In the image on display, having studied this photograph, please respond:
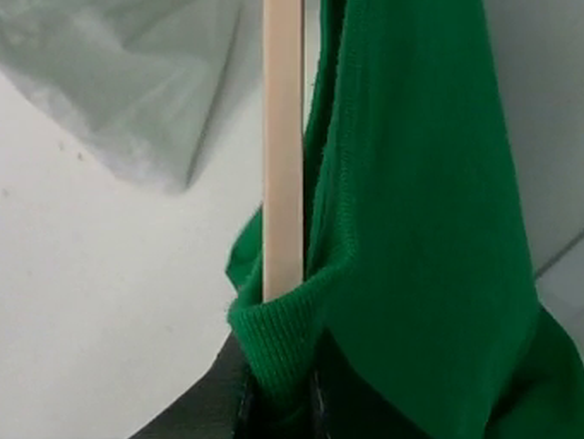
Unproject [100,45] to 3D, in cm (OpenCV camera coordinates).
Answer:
(-11.7, -10.6, 41.3)

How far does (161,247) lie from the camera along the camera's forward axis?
1.885 ft

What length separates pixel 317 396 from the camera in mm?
102

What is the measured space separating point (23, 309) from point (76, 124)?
0.945 ft

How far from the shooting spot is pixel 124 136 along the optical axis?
18.82 inches

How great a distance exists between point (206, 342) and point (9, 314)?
244 mm

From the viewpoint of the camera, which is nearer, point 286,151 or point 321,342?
point 286,151

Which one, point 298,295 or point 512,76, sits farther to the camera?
point 512,76

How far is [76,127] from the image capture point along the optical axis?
0.45 metres

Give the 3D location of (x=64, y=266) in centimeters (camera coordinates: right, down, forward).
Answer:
(-21.4, 4.4, 63.2)

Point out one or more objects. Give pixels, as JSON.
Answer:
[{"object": "hanger", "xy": [281, 76]}, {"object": "cloth", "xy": [417, 163]}]

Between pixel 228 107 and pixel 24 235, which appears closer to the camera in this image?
pixel 228 107

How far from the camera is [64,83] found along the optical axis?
0.41 metres

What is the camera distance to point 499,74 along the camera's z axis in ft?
1.44

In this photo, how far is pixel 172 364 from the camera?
0.57m

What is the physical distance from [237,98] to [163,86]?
7.4 cm

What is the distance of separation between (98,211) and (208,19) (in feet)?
0.71

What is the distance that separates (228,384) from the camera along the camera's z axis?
4.20 inches
